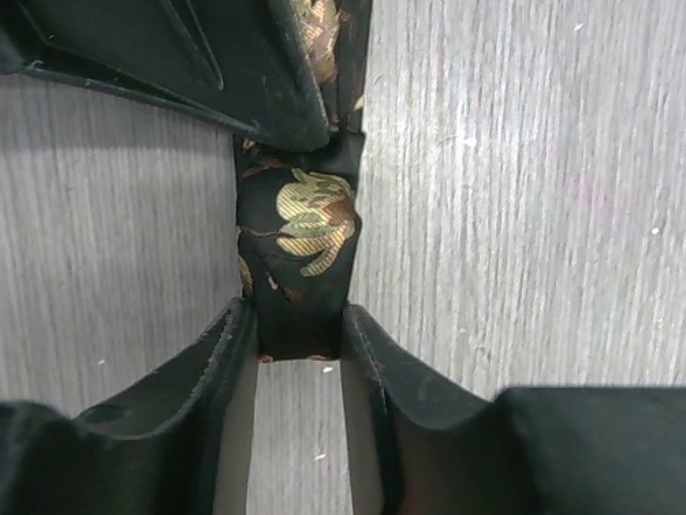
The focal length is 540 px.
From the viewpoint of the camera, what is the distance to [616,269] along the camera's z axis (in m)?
0.20

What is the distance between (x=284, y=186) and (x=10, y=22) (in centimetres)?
7.0

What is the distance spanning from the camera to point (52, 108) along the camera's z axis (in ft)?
0.52

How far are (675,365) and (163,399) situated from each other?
0.648 ft

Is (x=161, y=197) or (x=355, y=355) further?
(x=161, y=197)

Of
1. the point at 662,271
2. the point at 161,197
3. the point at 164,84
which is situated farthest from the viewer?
the point at 662,271

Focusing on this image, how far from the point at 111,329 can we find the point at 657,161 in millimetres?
195

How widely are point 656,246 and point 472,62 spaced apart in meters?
0.09

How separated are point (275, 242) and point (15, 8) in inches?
2.96

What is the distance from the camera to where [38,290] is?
0.17m

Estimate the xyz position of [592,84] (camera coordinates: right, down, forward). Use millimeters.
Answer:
(81, -57, 178)

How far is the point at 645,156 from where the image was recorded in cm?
18.6

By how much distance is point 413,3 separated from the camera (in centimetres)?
16.6

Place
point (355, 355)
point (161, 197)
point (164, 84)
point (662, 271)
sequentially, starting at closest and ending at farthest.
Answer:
point (355, 355)
point (164, 84)
point (161, 197)
point (662, 271)

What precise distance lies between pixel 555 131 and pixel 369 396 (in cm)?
13.3

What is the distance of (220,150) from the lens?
0.17 meters

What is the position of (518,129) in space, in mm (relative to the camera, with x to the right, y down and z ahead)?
(57, -42, 179)

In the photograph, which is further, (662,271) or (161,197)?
(662,271)

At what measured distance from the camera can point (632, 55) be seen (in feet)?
0.58

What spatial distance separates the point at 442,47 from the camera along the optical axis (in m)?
0.17

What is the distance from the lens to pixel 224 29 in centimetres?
11.9

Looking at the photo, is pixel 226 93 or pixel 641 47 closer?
pixel 226 93

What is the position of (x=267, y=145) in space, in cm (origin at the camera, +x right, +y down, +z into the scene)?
(-2.1, -3.1, 14.8)
